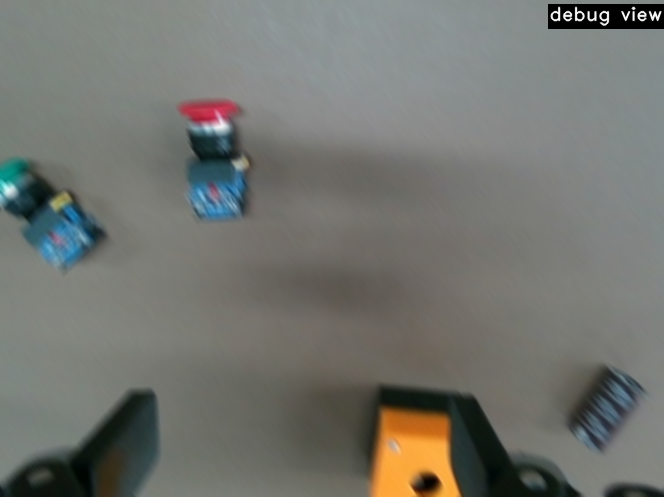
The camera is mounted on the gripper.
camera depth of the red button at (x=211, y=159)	34.2 centimeters.
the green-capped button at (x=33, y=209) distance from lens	34.9 centimeters.
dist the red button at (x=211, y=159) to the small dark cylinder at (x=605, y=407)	35.7 centimeters.
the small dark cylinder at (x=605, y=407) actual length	6.5 centimeters.
